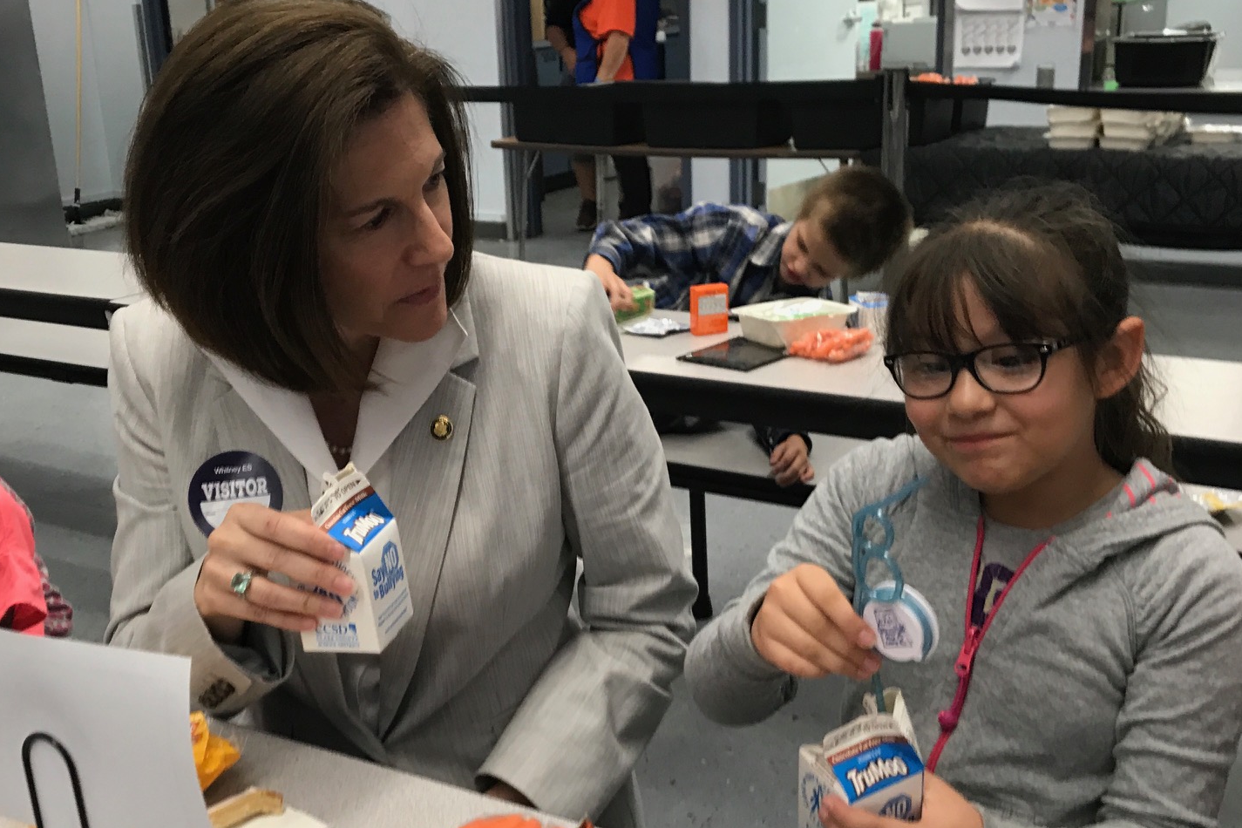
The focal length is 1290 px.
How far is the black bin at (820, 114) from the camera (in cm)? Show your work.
Edge pixels: (772, 86), (882, 86)
True span ≈ 37.8 cm
Span in the image = 882 - 772 = 110 px
Distance from the camera = focal length * true span / span in the image = 1290 * 37.8 / 110 = 443.3 cm
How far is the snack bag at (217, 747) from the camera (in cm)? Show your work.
Edge pixels: (193, 711), (208, 788)
True span ≈ 6.5 cm
Span in the image = sqrt((208 - 193)^2 + (788 - 711)^2) = 78 px
Distance from the camera = focal length * true span / span in the image = 1290 * 6.5 / 78 = 107.5 cm
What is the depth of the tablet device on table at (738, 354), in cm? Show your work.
Edge pixels: (678, 359), (786, 353)
True span ≈ 21.0 cm
Span in the image = sqrt((786 - 678)^2 + (359 - 353)^2) = 108 px
Distance from the camera = focal length * true span / span in the image = 1290 * 21.0 / 108 = 250.8 cm
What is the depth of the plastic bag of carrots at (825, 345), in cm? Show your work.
Edge pixels: (787, 348), (873, 343)
True span ≈ 16.9 cm
Span in the image = sqrt((873 - 787)^2 + (348 - 343)^2) = 86 px
Distance from the camera = focal length * true span / span in the image = 1290 * 16.9 / 86 = 253.5 cm
